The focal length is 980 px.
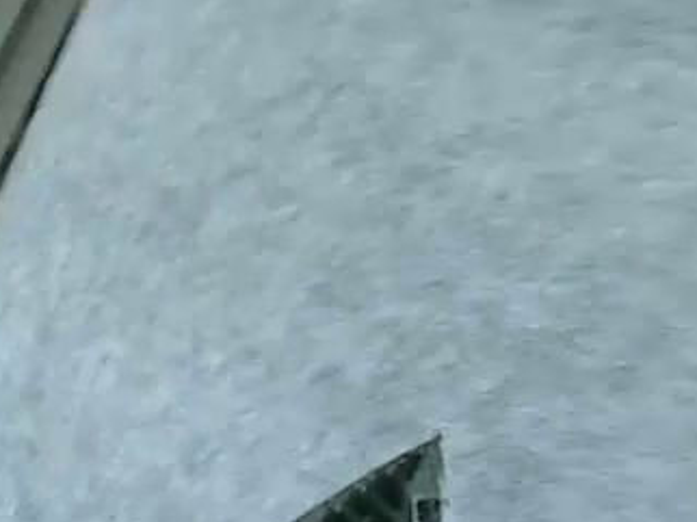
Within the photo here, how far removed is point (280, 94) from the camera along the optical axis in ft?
1.18

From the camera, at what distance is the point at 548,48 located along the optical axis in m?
0.30

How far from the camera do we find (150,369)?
363mm

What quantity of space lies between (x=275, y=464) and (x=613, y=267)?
130mm

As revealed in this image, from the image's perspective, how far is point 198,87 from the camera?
380mm

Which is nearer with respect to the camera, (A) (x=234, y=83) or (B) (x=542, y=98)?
(B) (x=542, y=98)

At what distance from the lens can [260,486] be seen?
0.33 meters

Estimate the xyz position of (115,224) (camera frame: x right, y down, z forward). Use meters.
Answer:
(-0.087, -0.013, 0.387)

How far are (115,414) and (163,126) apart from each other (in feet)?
0.36

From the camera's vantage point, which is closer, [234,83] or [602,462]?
[602,462]

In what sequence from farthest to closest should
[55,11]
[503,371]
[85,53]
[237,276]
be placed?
1. [55,11]
2. [85,53]
3. [237,276]
4. [503,371]

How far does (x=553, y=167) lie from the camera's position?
11.62 inches

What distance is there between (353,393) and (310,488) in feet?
0.11

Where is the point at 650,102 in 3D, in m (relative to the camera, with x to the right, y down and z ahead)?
(0.089, -0.047, 0.283)

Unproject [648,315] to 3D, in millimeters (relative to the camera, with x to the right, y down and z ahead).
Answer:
(85, 15, 270)

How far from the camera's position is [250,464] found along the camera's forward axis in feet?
1.09

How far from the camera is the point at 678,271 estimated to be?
268 mm

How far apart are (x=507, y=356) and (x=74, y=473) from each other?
6.92 inches

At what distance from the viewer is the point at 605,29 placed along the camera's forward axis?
0.30m

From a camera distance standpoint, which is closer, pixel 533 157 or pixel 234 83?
pixel 533 157

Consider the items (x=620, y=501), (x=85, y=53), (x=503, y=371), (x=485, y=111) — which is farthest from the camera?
(x=85, y=53)

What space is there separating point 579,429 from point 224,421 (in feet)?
0.42

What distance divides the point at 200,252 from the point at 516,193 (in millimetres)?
123
